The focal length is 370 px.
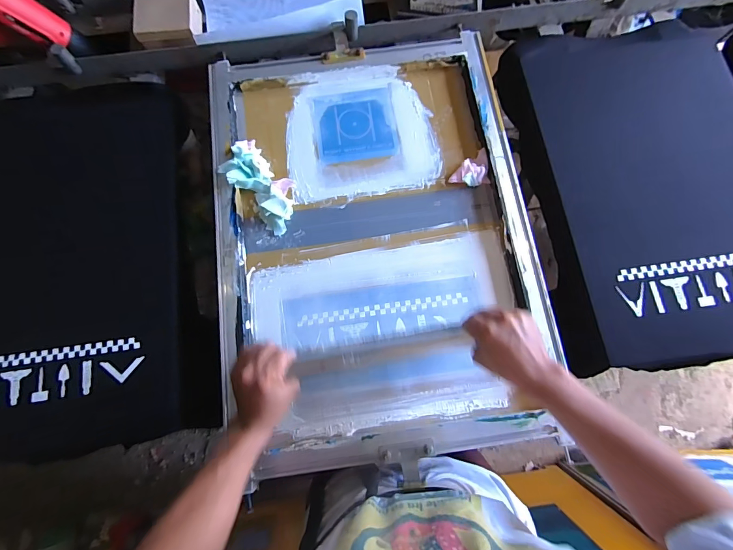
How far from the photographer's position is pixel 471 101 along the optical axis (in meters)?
0.715

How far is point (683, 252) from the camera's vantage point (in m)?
0.649

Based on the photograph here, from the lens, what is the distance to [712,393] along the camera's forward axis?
4.984 feet

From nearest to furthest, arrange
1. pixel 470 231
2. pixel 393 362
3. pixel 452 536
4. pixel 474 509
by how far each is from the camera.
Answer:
pixel 452 536 → pixel 474 509 → pixel 393 362 → pixel 470 231

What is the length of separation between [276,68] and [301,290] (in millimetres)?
447

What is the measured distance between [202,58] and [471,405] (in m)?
0.833

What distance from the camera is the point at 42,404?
604 millimetres

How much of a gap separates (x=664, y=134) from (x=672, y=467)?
2.137 feet

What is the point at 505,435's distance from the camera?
0.556 metres

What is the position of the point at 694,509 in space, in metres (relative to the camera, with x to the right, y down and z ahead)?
(0.317, 0.227, 0.354)

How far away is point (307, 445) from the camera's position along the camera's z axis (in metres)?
0.559

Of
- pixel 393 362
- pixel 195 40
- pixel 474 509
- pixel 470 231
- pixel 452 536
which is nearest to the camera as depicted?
pixel 452 536

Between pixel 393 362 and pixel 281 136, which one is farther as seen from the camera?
pixel 281 136

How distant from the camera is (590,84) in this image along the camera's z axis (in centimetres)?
76.2

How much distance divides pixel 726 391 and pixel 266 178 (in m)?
1.995

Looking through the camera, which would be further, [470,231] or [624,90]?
[624,90]

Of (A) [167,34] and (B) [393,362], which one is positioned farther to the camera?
(A) [167,34]

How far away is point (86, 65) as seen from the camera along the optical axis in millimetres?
733

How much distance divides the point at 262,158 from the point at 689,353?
83.7 centimetres

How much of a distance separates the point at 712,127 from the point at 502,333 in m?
0.667

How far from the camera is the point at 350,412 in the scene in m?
0.589

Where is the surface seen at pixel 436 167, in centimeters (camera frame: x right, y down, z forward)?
(13.1, -20.2, 68.6)

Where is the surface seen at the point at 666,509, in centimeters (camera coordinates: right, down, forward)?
(30.3, 23.7, 36.9)
